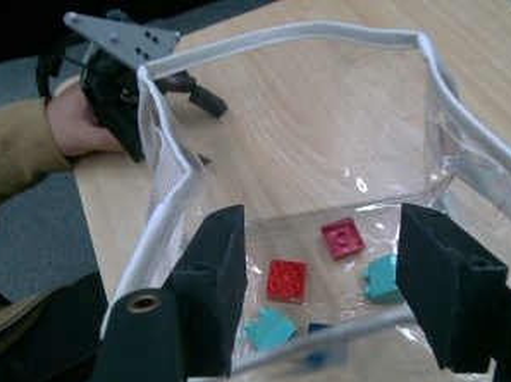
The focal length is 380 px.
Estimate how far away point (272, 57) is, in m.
0.475
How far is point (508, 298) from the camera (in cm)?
7.0
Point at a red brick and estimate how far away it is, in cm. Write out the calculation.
Position in the image: (286, 279)
Opposite edges: (286, 260), (286, 301)
Apparent span = 301 - 260 = 41 px
Actual span ≈ 3.5 cm
Depth = focal length · actual span / apparent span = 380 · 3.5 / 41 = 32.4 cm
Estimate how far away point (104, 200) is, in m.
0.389
